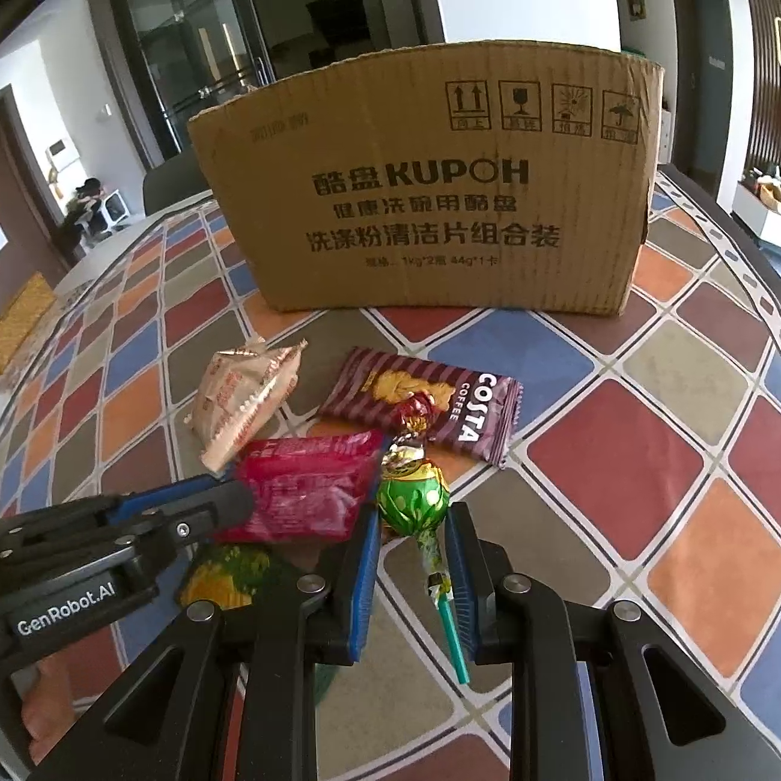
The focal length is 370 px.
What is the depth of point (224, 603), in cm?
12.2
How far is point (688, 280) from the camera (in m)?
0.20
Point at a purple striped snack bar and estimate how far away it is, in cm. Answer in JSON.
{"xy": [478, 405], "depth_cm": 16.4}
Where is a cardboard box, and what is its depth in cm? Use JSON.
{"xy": [485, 172], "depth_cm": 13.7}
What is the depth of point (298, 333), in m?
0.23
